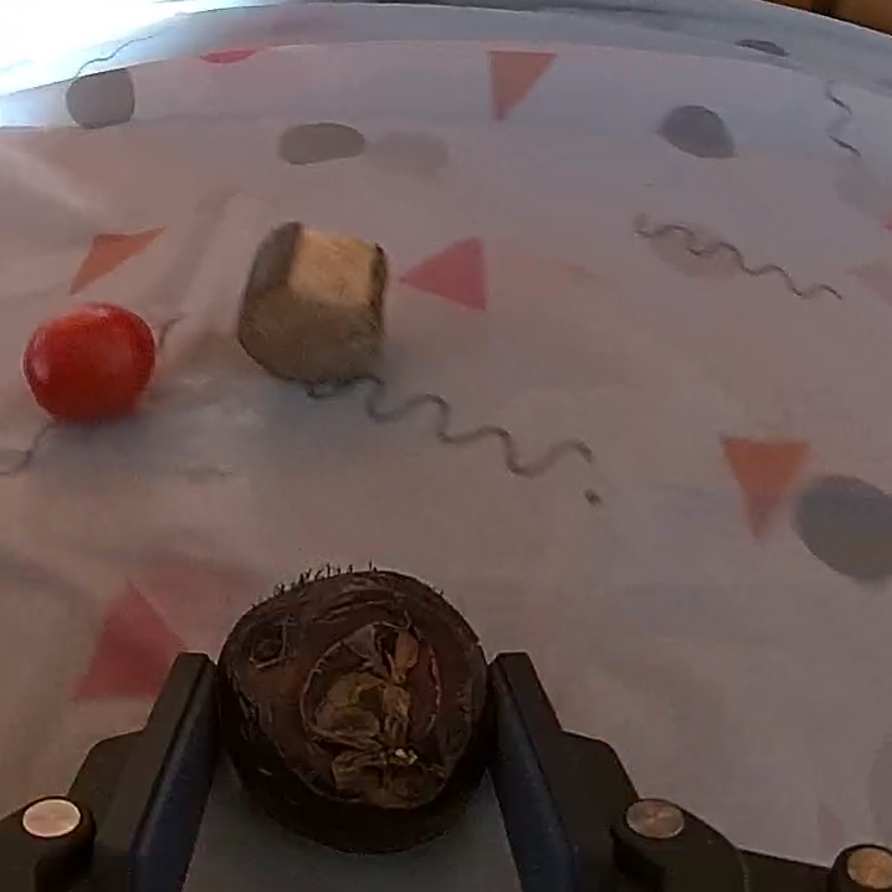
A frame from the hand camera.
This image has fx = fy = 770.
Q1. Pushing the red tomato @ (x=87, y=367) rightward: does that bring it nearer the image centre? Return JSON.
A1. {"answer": "yes"}

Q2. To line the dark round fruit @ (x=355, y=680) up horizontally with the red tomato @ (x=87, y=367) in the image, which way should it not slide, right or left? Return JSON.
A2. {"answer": "right"}

